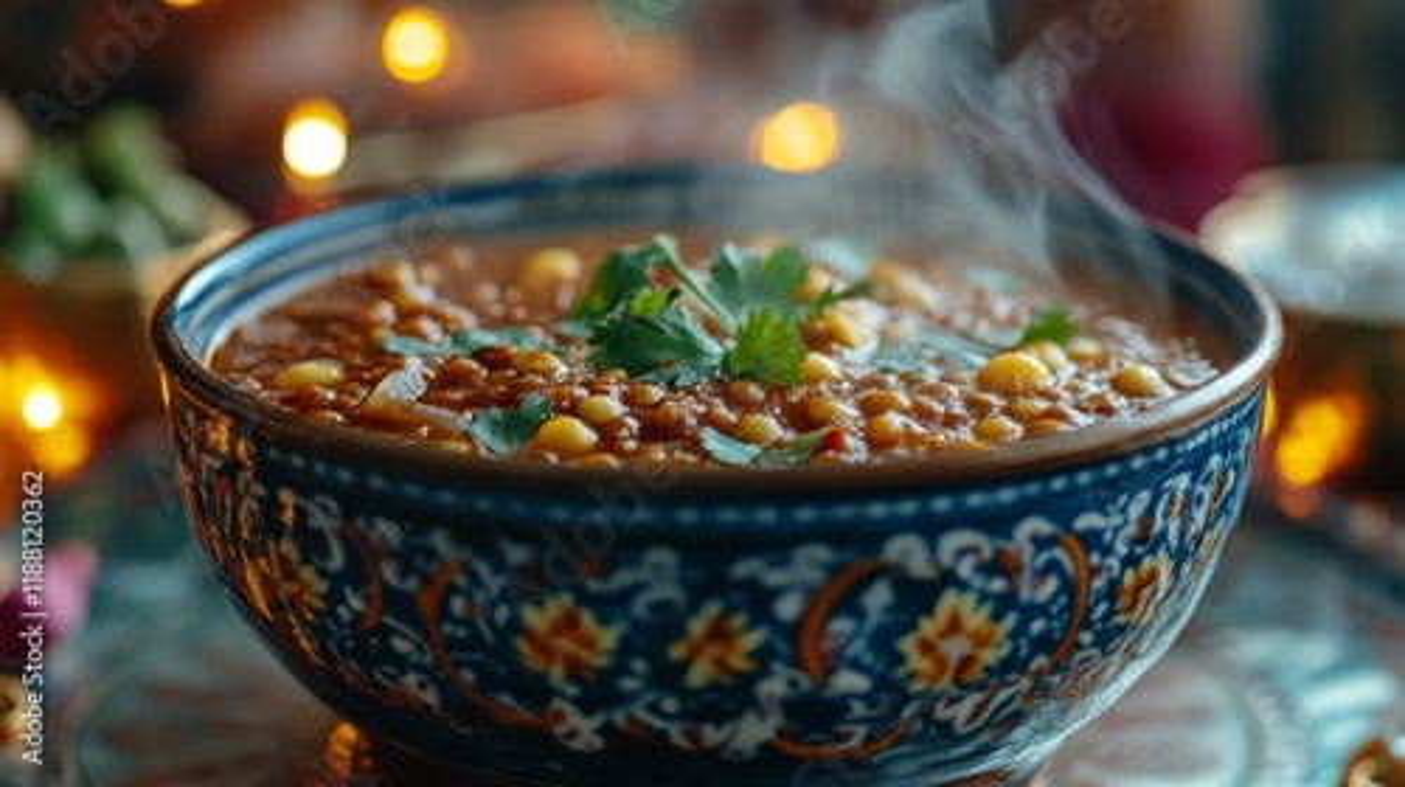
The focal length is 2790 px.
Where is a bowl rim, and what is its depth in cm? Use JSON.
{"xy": [692, 479], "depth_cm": 36.2}
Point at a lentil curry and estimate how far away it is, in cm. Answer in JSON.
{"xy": [703, 355], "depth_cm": 42.1}
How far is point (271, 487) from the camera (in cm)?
38.5
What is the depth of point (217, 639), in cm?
47.9
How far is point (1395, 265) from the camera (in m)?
0.613
